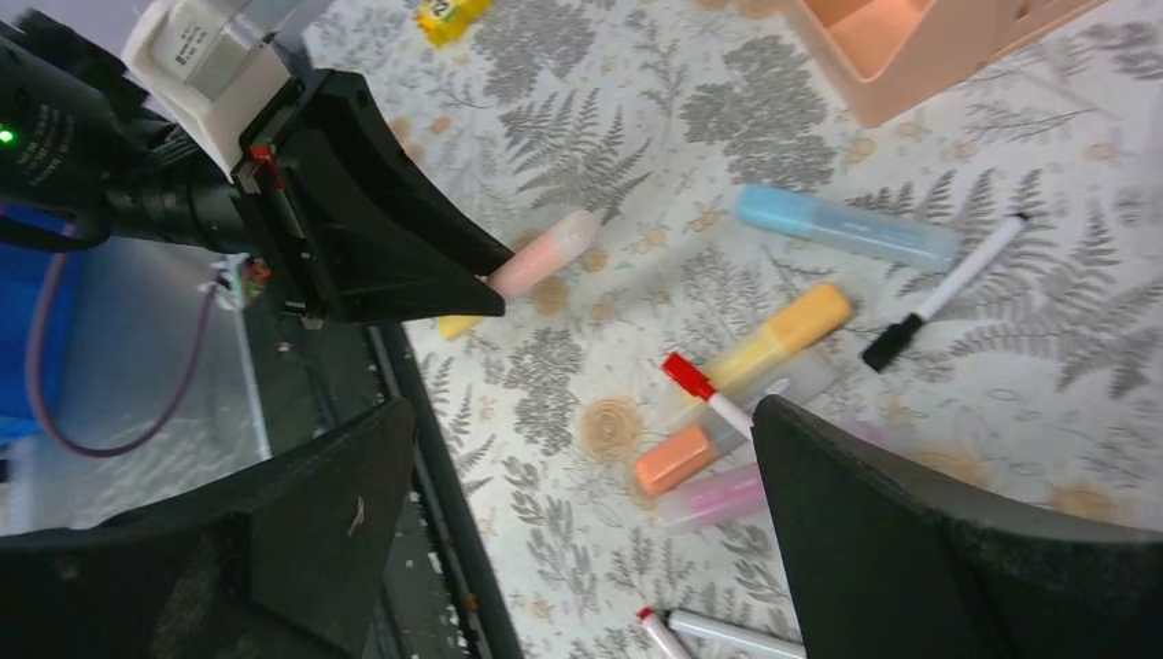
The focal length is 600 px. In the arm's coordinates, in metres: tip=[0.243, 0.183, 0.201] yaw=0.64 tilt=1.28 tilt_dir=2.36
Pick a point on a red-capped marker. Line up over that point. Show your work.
Red-capped marker: pixel (680, 370)
Where the gripper would land: (756, 492)
Error right in the image ≈ -0.026 m
Error up in the image ≈ 0.063 m
Image right, in the arm's axes = (cos(yaw), sin(yaw)) = (cos(0.64), sin(0.64)) = (0.802, 0.597)
Image up, in the arm's axes = (-sin(yaw), cos(yaw)) = (-0.597, 0.802)
Move = error right × image right + error up × image up = -0.026 × (0.802, 0.597) + 0.063 × (-0.597, 0.802) = (-0.058, 0.035) m
Target = tip + move = (0.243, 0.183) + (-0.058, 0.035) = (0.185, 0.218) m
Distance to move = √((-0.058)² + 0.035²) = 0.068 m
Lined up to begin with (within 0.02 m)? 0.068 ≥ 0.02, so no
